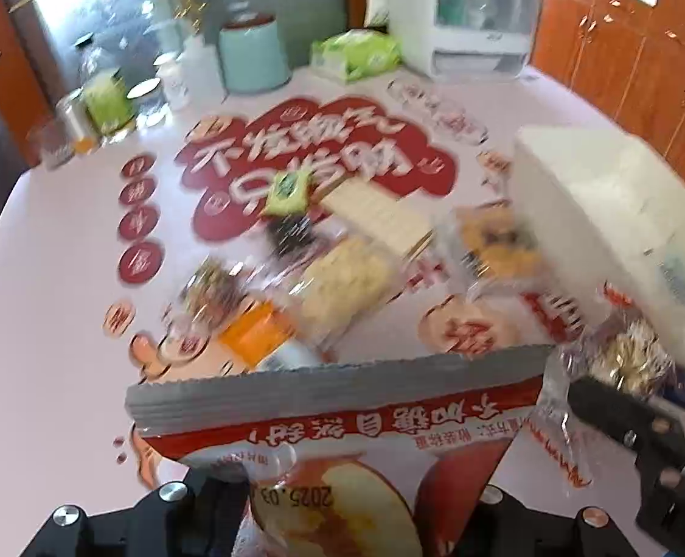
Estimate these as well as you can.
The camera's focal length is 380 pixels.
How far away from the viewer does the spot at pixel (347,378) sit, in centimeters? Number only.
6.3

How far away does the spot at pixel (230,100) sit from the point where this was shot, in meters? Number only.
0.539

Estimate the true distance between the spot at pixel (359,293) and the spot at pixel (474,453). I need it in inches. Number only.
8.4

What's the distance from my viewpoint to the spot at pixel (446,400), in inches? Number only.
2.5

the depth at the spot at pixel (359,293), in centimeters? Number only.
27.5

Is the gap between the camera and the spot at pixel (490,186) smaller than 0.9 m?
Yes.

